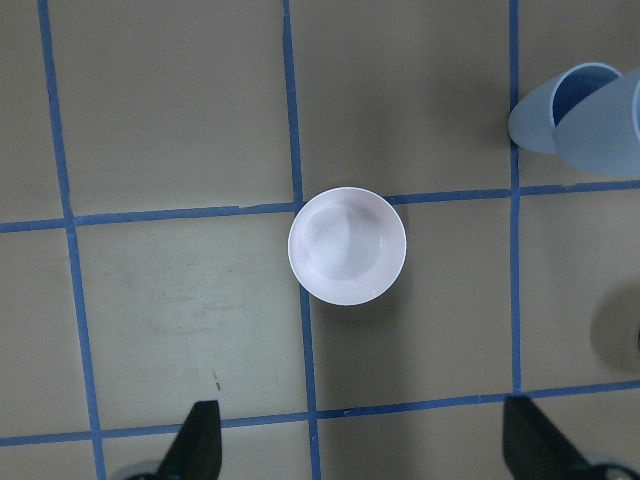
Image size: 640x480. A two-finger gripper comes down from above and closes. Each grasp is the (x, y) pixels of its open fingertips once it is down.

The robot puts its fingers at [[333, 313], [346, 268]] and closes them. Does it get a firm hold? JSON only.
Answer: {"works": true}

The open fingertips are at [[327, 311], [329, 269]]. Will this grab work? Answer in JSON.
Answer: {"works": true}

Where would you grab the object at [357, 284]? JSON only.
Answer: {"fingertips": [[361, 227], [393, 198]]}

